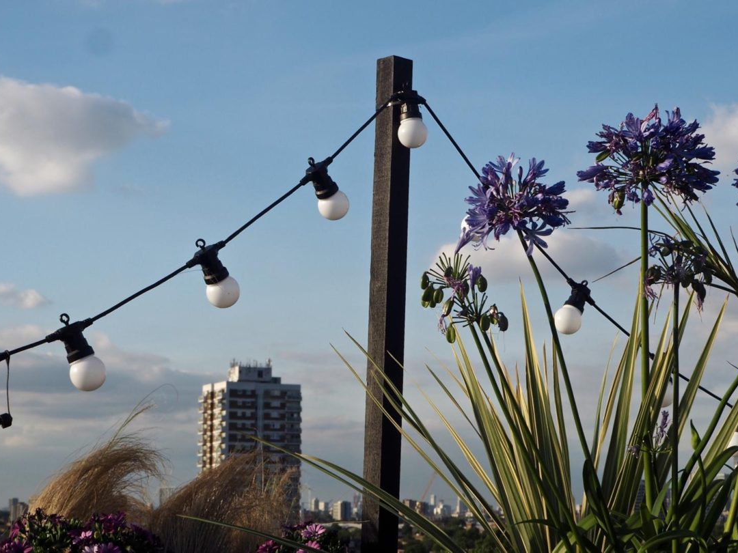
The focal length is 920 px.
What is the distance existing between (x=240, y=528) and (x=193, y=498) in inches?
63.3

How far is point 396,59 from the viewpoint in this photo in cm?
356

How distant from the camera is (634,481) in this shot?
2.13m

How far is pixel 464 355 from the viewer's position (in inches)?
97.5

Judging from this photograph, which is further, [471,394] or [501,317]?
[471,394]

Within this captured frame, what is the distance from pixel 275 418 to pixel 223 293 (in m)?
48.7

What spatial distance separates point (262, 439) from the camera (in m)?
2.22

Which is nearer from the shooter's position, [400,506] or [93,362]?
[400,506]

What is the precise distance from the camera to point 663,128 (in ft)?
5.32

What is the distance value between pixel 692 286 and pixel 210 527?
245cm

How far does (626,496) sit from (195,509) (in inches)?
75.0

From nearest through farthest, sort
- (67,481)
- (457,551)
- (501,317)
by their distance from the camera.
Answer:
1. (501,317)
2. (457,551)
3. (67,481)

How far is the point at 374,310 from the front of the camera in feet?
10.9

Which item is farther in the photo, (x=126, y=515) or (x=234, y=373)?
(x=234, y=373)

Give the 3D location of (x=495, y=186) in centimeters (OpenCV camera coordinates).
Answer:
(23, -16, 167)

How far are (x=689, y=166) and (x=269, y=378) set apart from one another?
53.6 metres

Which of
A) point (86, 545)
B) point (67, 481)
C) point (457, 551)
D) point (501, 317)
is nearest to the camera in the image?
point (501, 317)

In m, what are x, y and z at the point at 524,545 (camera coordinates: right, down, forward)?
(0.36, 0.63, 2.15)

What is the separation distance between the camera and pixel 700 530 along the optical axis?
1700mm

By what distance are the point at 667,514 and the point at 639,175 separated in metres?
0.63

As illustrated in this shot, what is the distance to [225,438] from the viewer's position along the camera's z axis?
163ft

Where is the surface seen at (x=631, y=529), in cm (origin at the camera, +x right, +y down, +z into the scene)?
(47, 45, 164)

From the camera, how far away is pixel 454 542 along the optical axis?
210 cm
